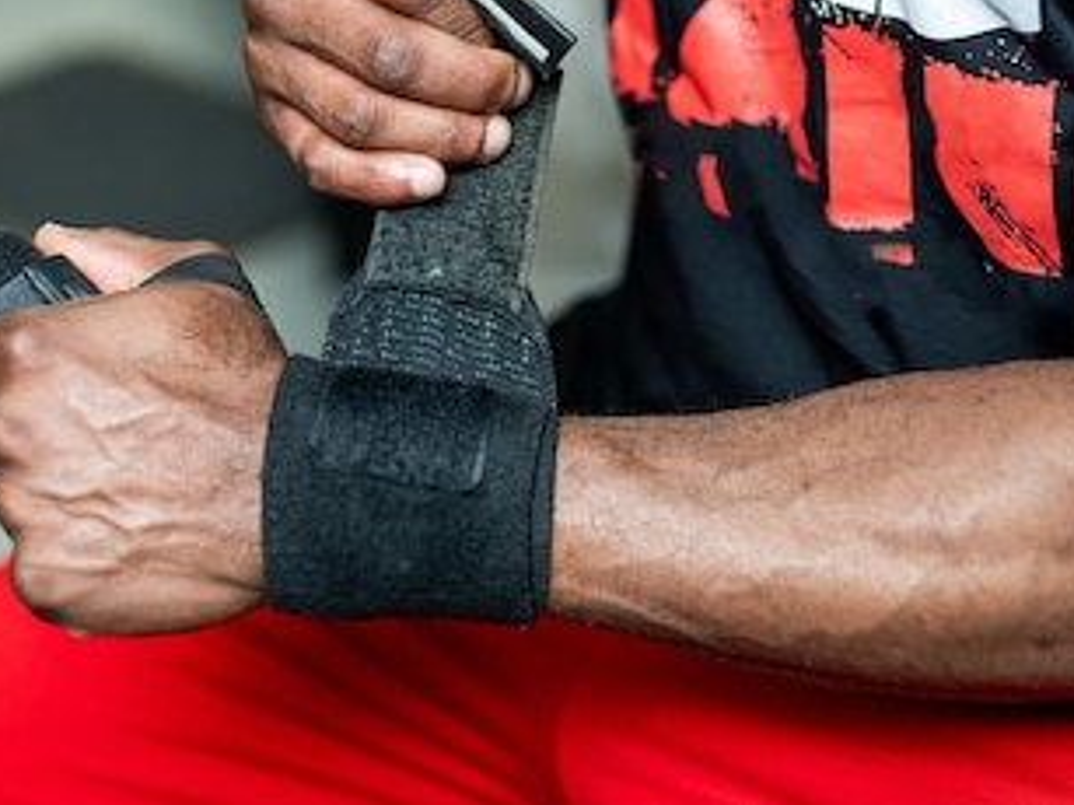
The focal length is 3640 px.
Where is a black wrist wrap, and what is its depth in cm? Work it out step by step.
Pixel: (425, 414)
Opposite edges: (362, 617), (537, 71)
Size in the image = sqrt((537 - 362)**2 + (617 - 71)**2) = 573 px
True size ~ 15.5 cm
Depth = focal length * true size / size in the image = 3640 * 15.5 / 573 = 98.5 cm
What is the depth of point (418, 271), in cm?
107.8
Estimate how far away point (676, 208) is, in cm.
117.7
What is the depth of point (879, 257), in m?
1.103
